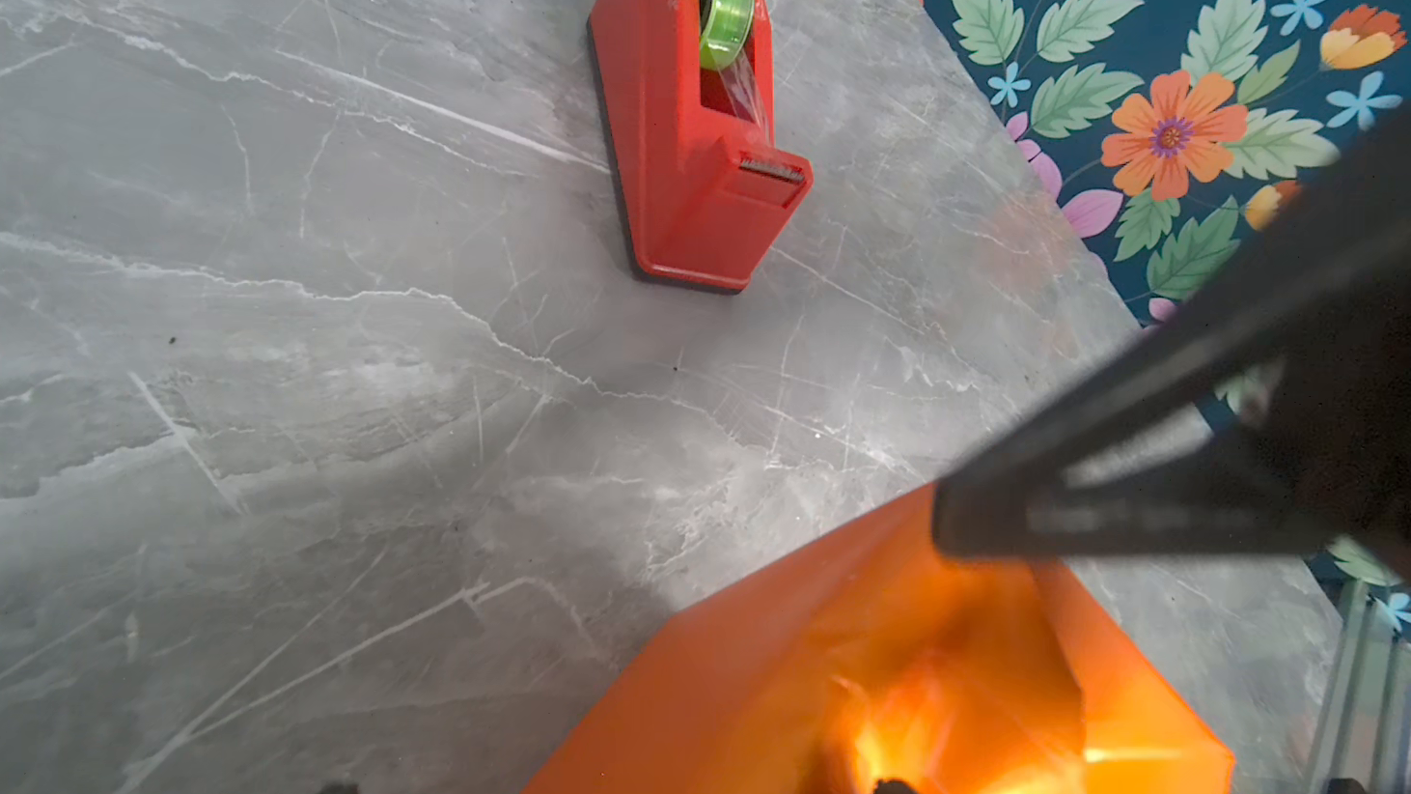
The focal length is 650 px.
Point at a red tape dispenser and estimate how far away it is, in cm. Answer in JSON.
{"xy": [690, 118], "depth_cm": 26.9}
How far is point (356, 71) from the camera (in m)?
0.267
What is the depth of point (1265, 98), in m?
0.479
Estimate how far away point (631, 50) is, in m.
0.299
